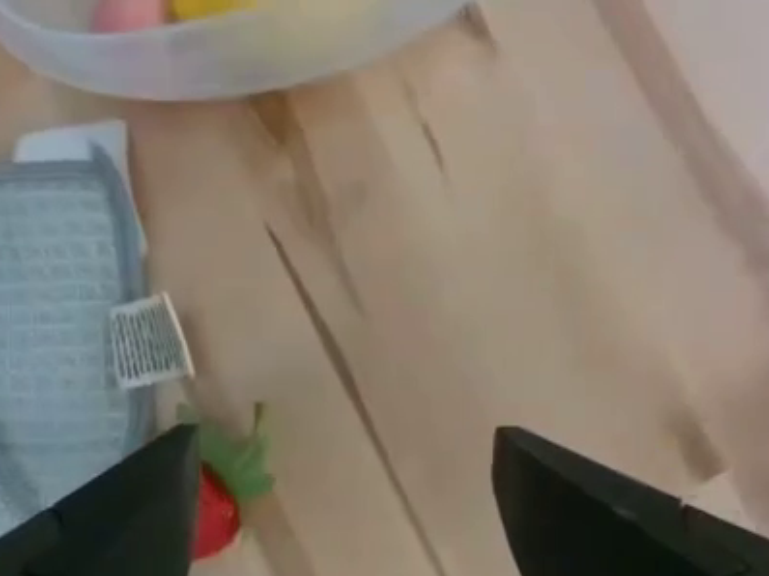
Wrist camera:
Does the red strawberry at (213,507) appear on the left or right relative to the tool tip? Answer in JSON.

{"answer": "left"}

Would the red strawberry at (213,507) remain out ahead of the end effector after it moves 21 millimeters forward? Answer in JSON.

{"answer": true}

